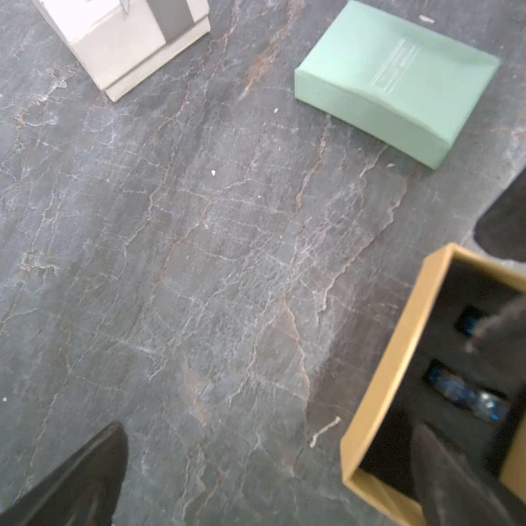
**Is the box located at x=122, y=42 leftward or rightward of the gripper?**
left

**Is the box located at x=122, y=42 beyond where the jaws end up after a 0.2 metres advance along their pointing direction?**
no

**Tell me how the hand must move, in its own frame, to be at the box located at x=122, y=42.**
0.077 metres to the left, 0.115 metres up, 0.124 metres forward

